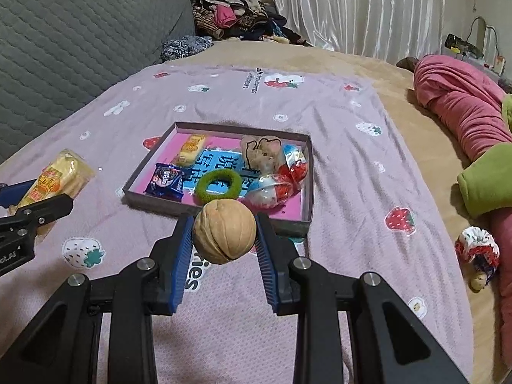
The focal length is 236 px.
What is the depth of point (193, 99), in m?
0.675
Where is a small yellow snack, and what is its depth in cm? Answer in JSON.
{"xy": [190, 149], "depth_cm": 44.8}
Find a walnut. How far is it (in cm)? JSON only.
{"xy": [224, 231], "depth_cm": 10.1}
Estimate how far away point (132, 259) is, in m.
0.289
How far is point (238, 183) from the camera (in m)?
0.380
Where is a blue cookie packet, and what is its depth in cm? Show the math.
Location: (166, 180)
Edge pixels: (151, 176), (183, 187)
Size in the image = sqrt((183 - 151)**2 + (187 - 176)**2) = 34 px
Real size ~ 5.7 cm
Depth = focal length * real size / size in the image = 236 * 5.7 / 34 = 39.6 cm
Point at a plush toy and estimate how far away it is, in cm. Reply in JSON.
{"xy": [261, 153], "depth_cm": 40.7}
